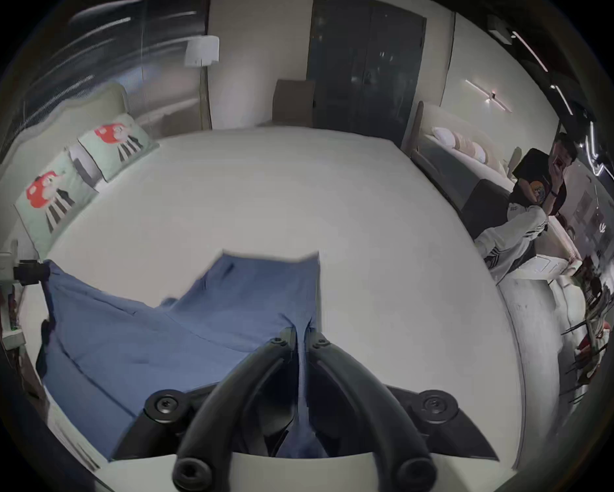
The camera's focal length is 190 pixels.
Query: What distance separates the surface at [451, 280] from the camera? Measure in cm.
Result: 28.8 cm
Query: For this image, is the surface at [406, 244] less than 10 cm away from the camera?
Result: no
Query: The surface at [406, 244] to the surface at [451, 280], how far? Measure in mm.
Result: 118 mm
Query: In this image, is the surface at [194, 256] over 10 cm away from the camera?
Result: yes
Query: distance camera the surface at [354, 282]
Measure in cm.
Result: 27.7 cm
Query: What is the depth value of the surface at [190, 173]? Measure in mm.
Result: 501 mm
